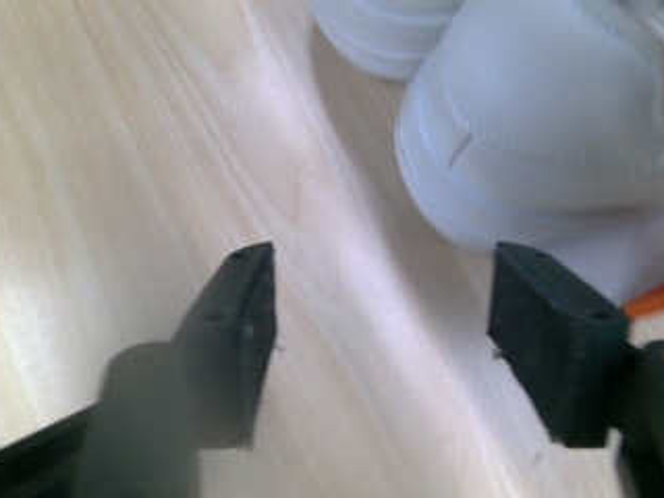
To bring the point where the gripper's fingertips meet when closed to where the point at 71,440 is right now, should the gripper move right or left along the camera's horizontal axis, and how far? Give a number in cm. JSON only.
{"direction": "left", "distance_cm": 5.0}

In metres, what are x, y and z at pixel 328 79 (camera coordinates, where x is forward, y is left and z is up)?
(0.215, 0.001, 0.081)

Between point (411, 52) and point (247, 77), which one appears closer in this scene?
point (411, 52)

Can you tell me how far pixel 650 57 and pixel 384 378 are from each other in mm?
140

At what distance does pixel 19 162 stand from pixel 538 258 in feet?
0.726

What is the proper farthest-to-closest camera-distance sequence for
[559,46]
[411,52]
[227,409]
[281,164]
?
1. [281,164]
2. [411,52]
3. [559,46]
4. [227,409]

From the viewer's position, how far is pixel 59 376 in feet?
0.614

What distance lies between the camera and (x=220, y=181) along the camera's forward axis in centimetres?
20.5

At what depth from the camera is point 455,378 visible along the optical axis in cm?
18.7

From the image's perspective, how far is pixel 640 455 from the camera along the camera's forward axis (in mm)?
66

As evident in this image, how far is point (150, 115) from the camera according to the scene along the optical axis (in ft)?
0.694

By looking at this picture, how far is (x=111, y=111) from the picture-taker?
0.212m

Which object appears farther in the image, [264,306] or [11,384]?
[11,384]

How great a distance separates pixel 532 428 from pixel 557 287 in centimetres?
12.8

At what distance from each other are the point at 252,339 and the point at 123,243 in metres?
0.142

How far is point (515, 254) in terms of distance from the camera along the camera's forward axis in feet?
0.316

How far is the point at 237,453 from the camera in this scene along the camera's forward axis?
0.593 feet

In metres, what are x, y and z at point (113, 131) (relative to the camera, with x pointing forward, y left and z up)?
(0.210, 0.101, 0.054)

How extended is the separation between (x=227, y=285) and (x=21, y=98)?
7.71 inches

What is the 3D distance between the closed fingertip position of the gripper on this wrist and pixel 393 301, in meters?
0.084

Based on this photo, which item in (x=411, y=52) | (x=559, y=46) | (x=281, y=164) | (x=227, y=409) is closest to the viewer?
(x=227, y=409)

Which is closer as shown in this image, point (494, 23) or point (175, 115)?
point (494, 23)

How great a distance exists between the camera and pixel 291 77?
21.5 cm

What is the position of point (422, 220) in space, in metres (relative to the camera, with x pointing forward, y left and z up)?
(0.200, -0.040, 0.012)

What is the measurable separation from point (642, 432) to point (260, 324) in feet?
0.215

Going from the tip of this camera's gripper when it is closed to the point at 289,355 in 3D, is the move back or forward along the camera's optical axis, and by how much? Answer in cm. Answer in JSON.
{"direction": "forward", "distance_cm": 7.7}

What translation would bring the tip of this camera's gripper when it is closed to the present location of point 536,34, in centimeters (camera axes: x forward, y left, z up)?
(0.7, -4.3, 6.4)
